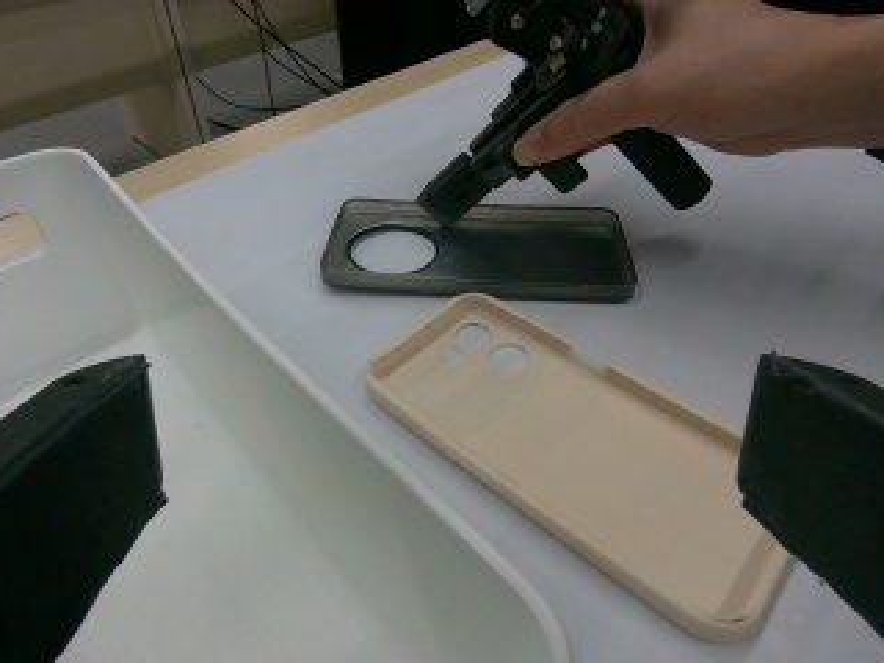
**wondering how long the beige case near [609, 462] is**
Around 171 mm

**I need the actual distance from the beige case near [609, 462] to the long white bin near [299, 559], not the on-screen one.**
Around 123 mm

